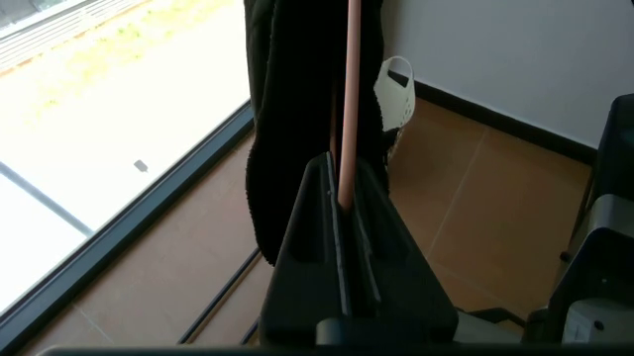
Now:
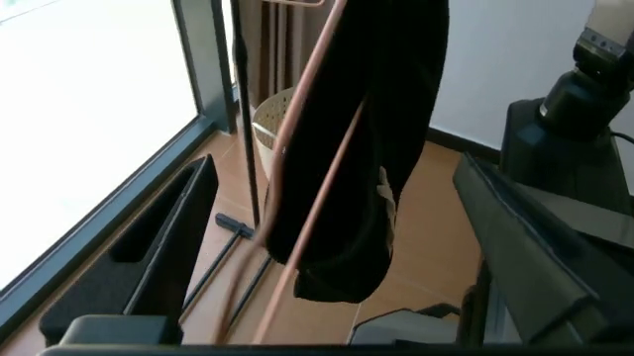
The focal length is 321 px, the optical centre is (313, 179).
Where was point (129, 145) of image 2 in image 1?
[195, 119]
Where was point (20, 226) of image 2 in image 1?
[103, 187]
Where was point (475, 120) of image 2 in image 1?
[560, 110]
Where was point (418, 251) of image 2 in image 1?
[476, 249]
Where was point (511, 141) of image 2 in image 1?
[613, 145]
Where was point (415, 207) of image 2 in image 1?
[477, 201]
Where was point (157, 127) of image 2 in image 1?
[221, 102]
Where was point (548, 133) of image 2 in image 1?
out of view
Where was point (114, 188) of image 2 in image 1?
[180, 158]
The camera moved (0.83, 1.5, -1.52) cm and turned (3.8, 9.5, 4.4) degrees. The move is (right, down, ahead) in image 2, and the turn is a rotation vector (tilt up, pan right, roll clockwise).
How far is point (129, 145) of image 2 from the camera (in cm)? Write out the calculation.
In image 1: (195, 119)
Lens distortion: small
Corrected for the turn = (195, 119) rotated by (-3.8, -9.5, -4.4) degrees = (128, 149)
Shift in y = 149 - 145 = 4 px, too small to triangulate
Depth ≈ 133.3 cm
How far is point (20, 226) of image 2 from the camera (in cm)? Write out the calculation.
In image 1: (103, 187)
Lens distortion: small
Corrected for the turn = (103, 187) rotated by (-3.8, -9.5, -4.4) degrees = (18, 232)
Shift in y = 232 - 226 = 6 px, too small to triangulate
Depth ≈ 107.9 cm
